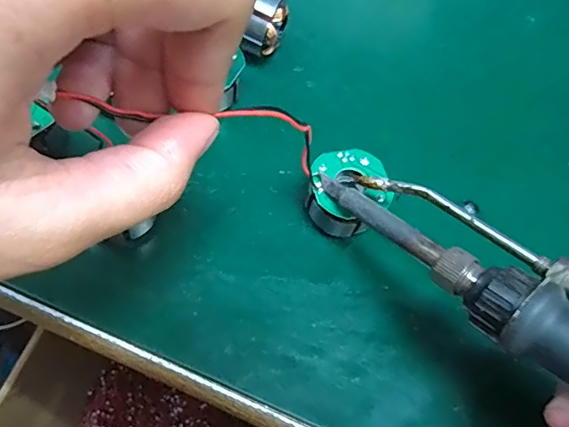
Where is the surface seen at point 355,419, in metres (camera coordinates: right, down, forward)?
(0.024, 0.069, 0.163)

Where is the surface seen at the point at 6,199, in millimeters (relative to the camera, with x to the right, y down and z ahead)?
(-45, -2, 77)

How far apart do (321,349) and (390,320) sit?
29 mm

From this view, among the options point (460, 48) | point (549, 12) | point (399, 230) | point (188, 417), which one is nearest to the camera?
point (399, 230)

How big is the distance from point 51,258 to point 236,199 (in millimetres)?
117

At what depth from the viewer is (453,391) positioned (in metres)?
0.17

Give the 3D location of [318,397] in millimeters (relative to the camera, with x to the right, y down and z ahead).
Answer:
(12, 63, 165)

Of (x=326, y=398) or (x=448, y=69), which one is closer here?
(x=326, y=398)

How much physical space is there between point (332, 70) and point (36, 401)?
0.59 metres

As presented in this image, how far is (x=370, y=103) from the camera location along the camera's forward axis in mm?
235

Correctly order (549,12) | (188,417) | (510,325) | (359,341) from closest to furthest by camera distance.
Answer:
(510,325), (359,341), (549,12), (188,417)

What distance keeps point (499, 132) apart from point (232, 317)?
0.511ft

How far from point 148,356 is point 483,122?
0.606 ft

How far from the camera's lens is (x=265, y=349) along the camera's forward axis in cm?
17.1

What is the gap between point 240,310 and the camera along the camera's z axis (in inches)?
6.98

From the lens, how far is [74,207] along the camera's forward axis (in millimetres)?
87

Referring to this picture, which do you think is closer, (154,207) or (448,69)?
(154,207)

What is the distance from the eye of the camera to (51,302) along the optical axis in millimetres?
168

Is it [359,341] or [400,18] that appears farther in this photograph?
[400,18]

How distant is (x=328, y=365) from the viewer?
0.564 ft

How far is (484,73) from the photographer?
0.25m

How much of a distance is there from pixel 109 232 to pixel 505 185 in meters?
0.19

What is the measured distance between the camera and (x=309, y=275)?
0.619 feet
